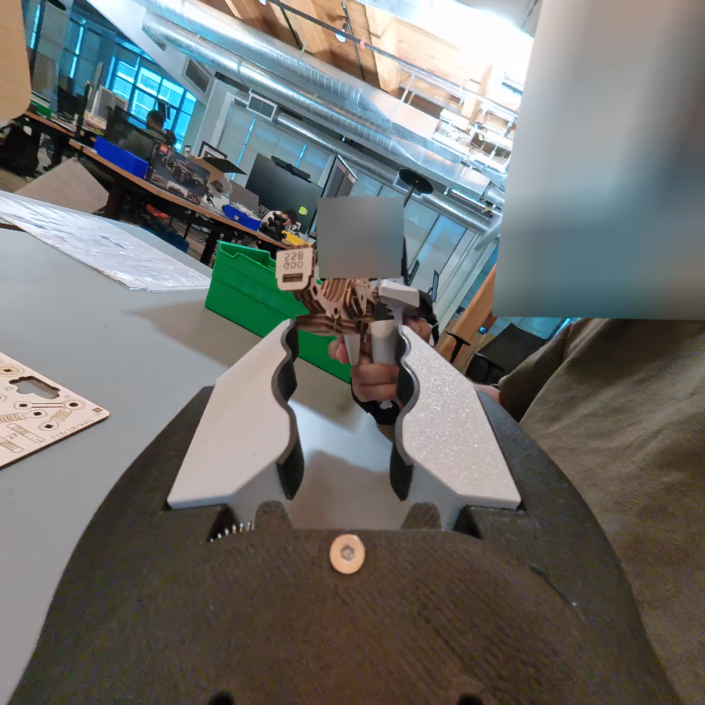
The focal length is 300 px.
Operator: Find the depth of the point at <315, 359>.
Robot: ~467 mm
Operator: Find the depth of the point at <648, 464>.
Robot: ~170 mm
Operator: Find the depth of the point at <328, 290>.
Robot: ~149 mm
Operator: Find the depth of the point at <465, 73>.
Robot: ~3439 mm
Operator: Find the depth of the point at <233, 43>.
Robot: ~4416 mm
Operator: Find the depth of the point at <290, 317>.
Robot: ~446 mm
